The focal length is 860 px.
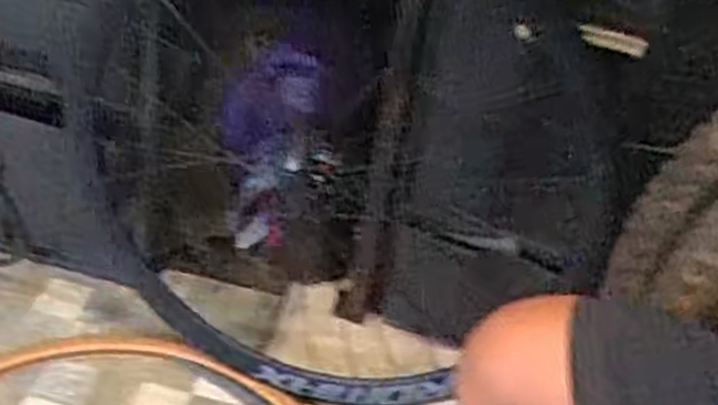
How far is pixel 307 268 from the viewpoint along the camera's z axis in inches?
52.01

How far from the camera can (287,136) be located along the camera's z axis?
115.0 cm

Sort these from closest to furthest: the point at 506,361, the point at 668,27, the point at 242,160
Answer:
the point at 506,361 < the point at 668,27 < the point at 242,160

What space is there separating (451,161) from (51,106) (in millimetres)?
499

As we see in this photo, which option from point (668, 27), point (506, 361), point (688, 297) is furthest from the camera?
point (668, 27)

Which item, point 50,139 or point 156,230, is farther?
point 156,230

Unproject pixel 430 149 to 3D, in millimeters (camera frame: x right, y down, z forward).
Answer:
(78, -58, 949)

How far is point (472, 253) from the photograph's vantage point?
1083 mm

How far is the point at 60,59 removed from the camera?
1051mm

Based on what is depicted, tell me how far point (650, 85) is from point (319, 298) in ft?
1.882

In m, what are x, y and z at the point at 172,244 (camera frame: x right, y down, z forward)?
(-0.271, 0.061, 1.237)

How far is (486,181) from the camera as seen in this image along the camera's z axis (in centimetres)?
98.0

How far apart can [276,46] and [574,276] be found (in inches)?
18.40

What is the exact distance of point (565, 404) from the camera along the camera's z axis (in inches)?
23.02

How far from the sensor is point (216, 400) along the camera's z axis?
3.593 ft

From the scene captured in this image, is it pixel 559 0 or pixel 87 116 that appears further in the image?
pixel 87 116

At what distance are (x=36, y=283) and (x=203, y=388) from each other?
0.308 meters

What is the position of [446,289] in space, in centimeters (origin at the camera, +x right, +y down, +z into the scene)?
(11.4, 11.4, 113.7)

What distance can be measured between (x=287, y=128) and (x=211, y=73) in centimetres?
12.8

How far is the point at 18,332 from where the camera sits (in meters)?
1.156

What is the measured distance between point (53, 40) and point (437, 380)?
2.033 feet

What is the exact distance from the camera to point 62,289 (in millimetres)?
1216
